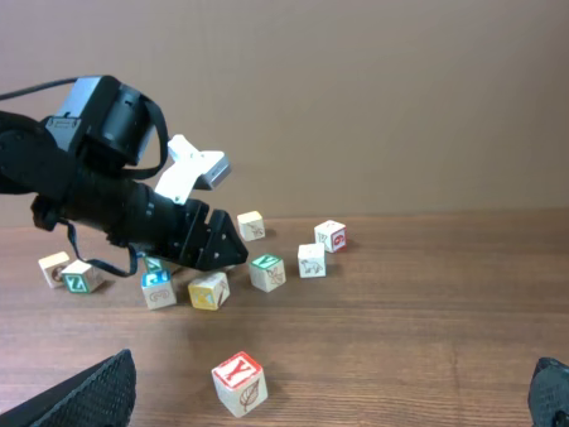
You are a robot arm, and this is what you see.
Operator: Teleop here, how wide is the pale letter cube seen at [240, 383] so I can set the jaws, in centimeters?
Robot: Approximately 3.8 centimeters.
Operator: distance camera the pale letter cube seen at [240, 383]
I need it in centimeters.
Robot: 30.5 centimeters, roughly.
